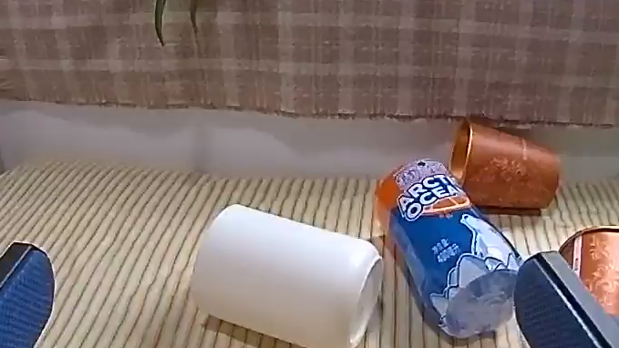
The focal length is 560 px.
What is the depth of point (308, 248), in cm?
30.6
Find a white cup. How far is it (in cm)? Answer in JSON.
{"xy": [286, 291], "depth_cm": 29.3}
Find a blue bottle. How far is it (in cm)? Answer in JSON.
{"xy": [450, 261], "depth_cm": 30.7}
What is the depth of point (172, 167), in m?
0.51
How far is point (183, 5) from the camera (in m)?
0.44
